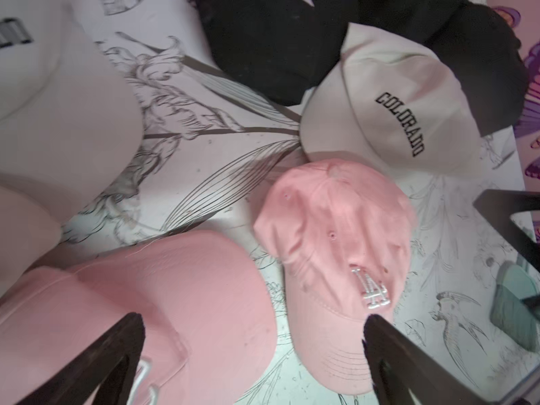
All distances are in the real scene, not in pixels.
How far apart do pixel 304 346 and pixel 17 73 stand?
0.32m

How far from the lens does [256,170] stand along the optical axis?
24.9 cm

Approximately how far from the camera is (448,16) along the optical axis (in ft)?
1.01

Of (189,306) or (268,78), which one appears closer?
(189,306)

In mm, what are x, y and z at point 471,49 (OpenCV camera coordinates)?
(262, -187, 311)

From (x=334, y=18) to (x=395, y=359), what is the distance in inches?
13.03

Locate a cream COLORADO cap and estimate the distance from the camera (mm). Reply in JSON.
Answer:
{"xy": [389, 115], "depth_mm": 272}

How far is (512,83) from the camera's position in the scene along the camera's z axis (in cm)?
32.1

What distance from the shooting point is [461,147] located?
0.28 m

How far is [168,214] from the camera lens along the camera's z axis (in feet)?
0.69

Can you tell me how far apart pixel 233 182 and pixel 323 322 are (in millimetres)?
161

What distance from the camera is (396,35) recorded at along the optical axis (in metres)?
0.29

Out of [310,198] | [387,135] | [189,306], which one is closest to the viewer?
[189,306]

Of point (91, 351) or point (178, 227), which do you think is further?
point (178, 227)

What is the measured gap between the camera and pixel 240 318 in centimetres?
18.9

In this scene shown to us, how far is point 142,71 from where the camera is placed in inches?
8.16

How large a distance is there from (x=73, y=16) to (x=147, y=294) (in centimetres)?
23.5

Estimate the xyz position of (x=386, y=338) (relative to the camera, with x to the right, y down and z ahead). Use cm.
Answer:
(4.2, 4.7, 8.8)
